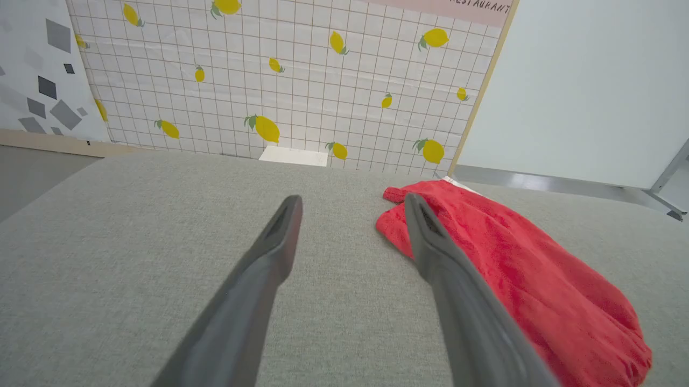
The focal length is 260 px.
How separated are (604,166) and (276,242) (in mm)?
1638

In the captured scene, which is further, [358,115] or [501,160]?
[501,160]

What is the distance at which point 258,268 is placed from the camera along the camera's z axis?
0.07 meters

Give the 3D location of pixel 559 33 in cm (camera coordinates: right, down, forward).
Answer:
(74.4, -52.0, 87.1)

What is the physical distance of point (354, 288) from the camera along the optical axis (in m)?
0.23

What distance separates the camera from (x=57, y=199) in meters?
0.29

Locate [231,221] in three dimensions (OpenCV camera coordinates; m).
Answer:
(-0.121, 0.042, 0.282)

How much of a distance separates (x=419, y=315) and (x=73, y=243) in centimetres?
32.6

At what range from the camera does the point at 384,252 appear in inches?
10.62

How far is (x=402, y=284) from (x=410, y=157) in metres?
0.75

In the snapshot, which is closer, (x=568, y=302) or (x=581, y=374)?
(x=581, y=374)

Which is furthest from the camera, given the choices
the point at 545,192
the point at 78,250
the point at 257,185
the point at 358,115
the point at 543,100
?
the point at 543,100

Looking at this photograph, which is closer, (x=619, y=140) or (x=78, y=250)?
(x=78, y=250)

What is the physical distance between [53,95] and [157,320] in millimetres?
1109

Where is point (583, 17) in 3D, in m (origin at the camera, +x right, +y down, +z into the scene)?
(0.815, -0.564, 0.843)

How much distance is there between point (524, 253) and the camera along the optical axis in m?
0.23

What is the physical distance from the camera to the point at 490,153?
3.698ft

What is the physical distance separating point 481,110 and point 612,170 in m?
0.77

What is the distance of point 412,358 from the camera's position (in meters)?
0.19

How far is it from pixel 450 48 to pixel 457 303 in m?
0.86

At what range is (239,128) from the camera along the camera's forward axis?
34.82 inches

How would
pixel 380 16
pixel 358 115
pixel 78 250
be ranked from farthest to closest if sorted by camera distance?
1. pixel 358 115
2. pixel 380 16
3. pixel 78 250

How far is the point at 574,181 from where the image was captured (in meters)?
1.21
